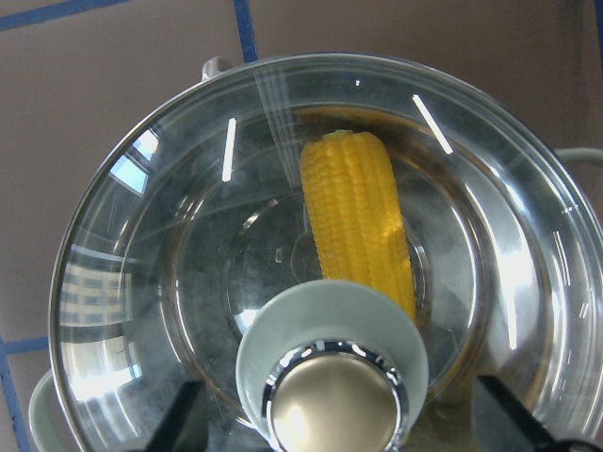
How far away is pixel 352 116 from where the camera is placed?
213mm

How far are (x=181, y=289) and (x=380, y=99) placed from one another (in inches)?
6.59

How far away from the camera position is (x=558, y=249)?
0.19m

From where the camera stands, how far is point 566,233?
0.19m

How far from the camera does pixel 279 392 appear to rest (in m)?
0.13

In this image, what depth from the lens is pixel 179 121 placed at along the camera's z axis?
0.20 metres

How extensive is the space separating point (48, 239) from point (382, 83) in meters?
0.28

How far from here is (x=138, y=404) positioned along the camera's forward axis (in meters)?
0.22

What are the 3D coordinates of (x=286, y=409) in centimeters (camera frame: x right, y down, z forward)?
(-0.6, 5.7, 13.2)

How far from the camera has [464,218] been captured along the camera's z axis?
10.28 inches

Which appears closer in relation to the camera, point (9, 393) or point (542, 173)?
point (542, 173)

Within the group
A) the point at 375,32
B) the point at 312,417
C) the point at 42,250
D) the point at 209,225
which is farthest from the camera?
the point at 42,250

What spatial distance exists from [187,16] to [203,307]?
0.667 ft

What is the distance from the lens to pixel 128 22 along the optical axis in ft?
1.02

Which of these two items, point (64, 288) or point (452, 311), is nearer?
point (64, 288)

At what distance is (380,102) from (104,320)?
0.17m

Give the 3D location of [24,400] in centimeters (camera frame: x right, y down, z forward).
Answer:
(-22.7, 14.3, 34.6)

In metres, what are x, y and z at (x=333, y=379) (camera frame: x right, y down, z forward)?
(0.008, 0.047, 0.132)

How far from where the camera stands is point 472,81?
30.1cm

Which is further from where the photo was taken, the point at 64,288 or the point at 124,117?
the point at 124,117

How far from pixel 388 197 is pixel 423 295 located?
0.09 m

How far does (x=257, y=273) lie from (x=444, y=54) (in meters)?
0.20

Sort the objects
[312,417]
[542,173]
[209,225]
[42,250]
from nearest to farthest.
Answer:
1. [312,417]
2. [542,173]
3. [209,225]
4. [42,250]
